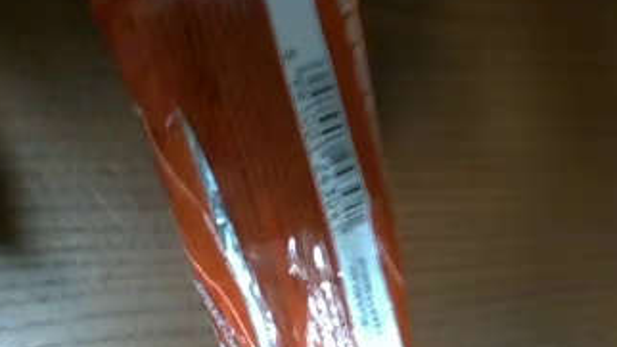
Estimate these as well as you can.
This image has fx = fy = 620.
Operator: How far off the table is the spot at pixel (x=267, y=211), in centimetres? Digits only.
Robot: 2.5
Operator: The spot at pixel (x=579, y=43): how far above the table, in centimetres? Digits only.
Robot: 0.0
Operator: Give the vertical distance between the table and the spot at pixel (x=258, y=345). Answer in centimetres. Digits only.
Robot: 2.2
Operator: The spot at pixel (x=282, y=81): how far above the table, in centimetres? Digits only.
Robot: 2.5
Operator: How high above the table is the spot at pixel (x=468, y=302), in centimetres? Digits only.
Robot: 0.0
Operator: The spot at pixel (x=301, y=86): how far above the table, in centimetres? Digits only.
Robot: 2.6
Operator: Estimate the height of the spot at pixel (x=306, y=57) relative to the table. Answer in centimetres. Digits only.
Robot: 2.5
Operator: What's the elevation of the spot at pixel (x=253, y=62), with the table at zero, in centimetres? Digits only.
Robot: 2.5
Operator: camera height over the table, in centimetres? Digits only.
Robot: 12.1
